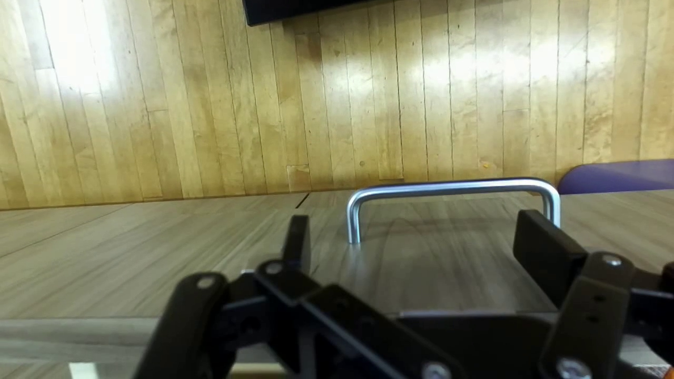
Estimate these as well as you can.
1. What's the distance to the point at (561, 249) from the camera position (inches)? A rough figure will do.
roughly 5 inches
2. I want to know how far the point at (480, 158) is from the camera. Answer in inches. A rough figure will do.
roughly 36 inches
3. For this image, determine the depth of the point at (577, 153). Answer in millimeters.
roughly 872 millimeters
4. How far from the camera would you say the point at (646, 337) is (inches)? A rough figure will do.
roughly 4 inches
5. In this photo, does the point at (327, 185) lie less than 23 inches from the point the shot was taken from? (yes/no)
no
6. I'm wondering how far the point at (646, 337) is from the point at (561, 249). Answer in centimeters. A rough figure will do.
roughly 3 centimeters
